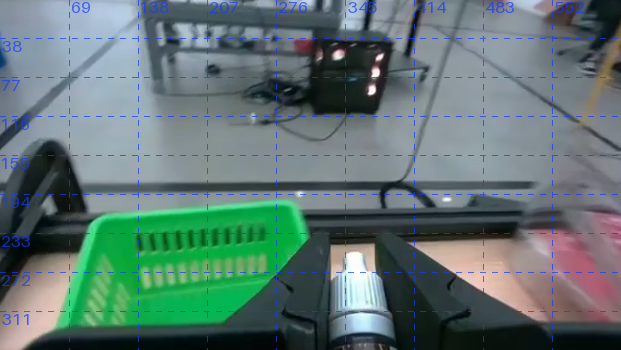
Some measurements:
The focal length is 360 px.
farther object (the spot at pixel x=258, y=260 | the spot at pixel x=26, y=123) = The spot at pixel x=26, y=123
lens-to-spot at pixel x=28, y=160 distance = 0.241 meters
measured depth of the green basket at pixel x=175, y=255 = 0.211 meters
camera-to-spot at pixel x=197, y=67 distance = 2.699 meters
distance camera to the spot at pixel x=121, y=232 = 0.198 meters
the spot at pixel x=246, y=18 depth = 2.134 meters
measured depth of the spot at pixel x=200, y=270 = 0.221 meters
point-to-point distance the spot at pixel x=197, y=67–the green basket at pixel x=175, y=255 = 2.736 meters
